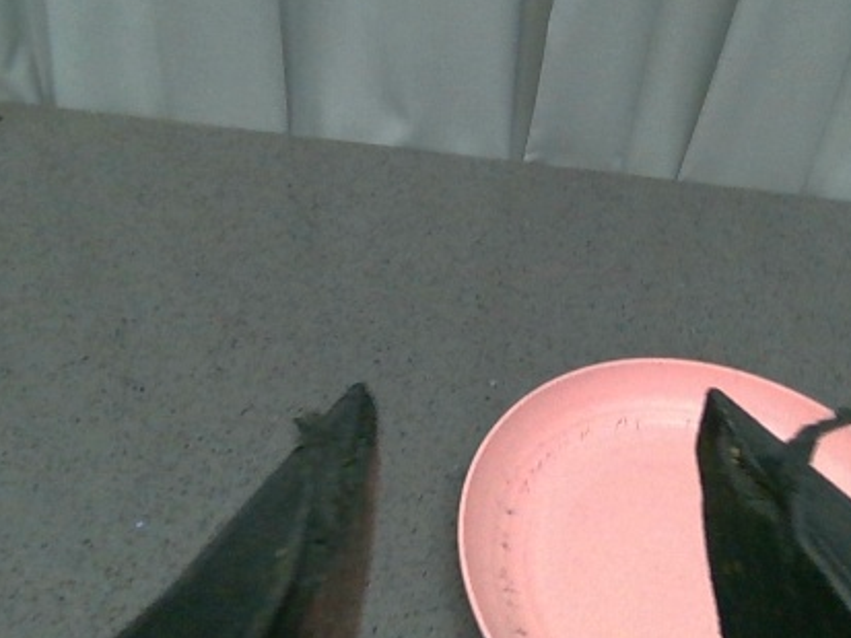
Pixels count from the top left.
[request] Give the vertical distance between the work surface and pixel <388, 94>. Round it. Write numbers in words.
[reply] four centimetres
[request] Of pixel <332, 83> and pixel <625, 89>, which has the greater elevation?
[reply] pixel <625, 89>
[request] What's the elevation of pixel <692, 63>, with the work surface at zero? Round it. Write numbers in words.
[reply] ten centimetres
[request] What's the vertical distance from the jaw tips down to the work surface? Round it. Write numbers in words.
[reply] twenty-six centimetres
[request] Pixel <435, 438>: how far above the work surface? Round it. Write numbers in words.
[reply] zero centimetres
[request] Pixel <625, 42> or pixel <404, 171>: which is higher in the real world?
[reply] pixel <625, 42>
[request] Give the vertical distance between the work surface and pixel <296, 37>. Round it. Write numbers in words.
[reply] eight centimetres
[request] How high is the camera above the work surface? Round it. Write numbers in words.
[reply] thirty-three centimetres
